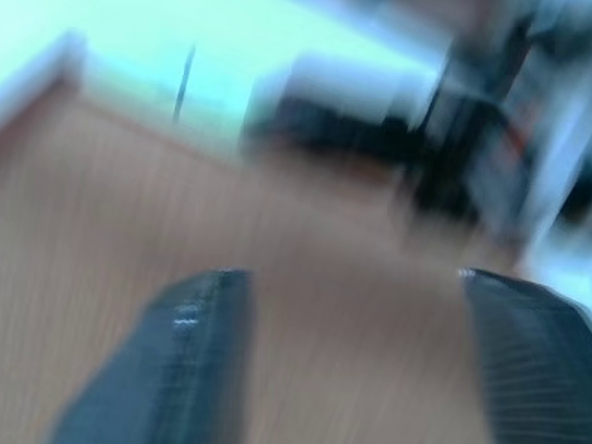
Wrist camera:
Looking through the camera, pixel column 174, row 236 is about 0.27 m away.
The scene depth at pixel column 136, row 193 is 0.28 m.
Looking through the camera, pixel column 301, row 147 is about 0.24 m away.
